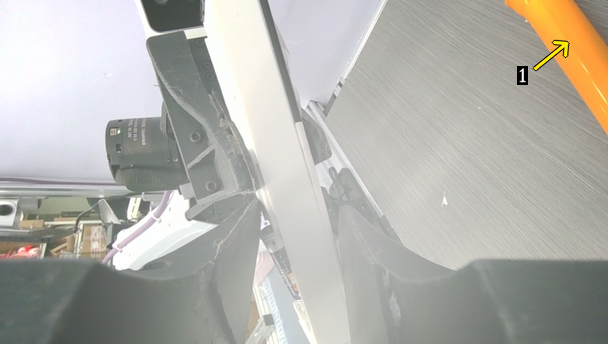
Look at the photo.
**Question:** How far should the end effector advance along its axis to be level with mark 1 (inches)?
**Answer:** 7.4

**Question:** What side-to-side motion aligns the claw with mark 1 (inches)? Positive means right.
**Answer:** +9.5

